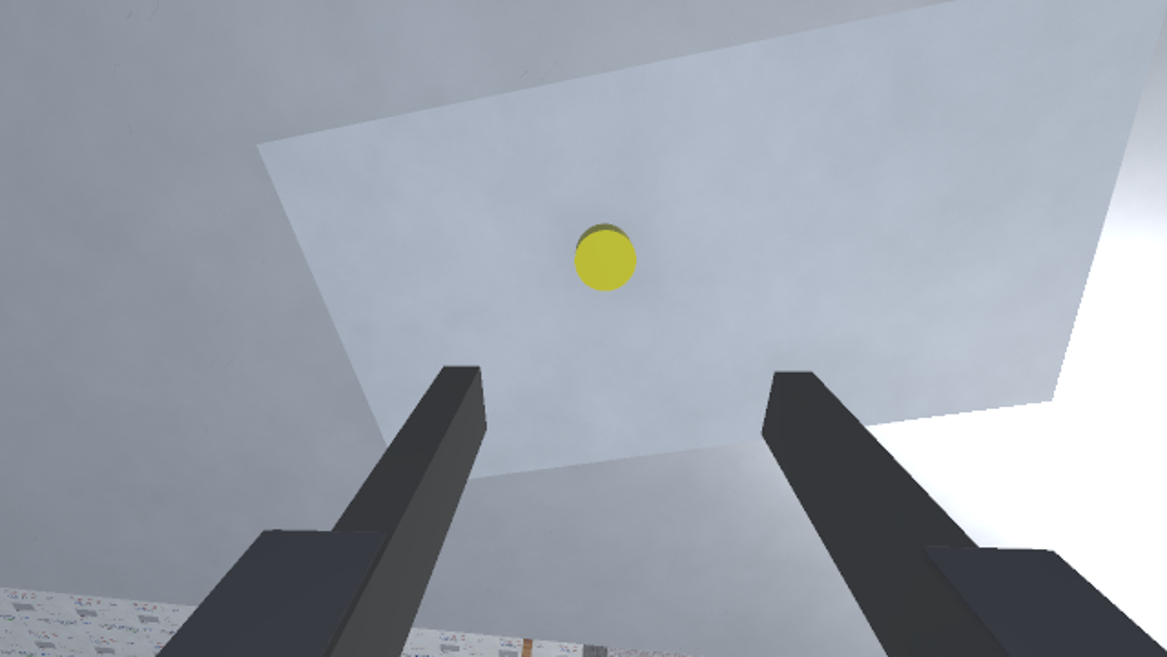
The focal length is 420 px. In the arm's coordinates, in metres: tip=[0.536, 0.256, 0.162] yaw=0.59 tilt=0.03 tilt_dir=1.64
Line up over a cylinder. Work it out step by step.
Cylinder: pixel (604, 258)
Where the gripper would land: (607, 284)
Error right in the image ≈ -0.003 m
Error up in the image ≈ 0.021 m
Image right, in the arm's axes = (cos(yaw), sin(yaw)) = (cos(0.59), sin(0.59)) = (0.831, 0.556)
Image up, in the arm's axes = (-sin(yaw), cos(yaw)) = (-0.556, 0.831)
Move = error right × image right + error up × image up = -0.003 × (0.831, 0.556) + 0.021 × (-0.556, 0.831) = (-0.014, 0.016) m
Goal = tip + move = (0.536, 0.256) + (-0.014, 0.016) = (0.522, 0.272) m
Length of the move = √((-0.014)² + 0.016²) = 0.021 m
Lined up before the move (within 0.02 m)? 0.021 ≥ 0.02, so no
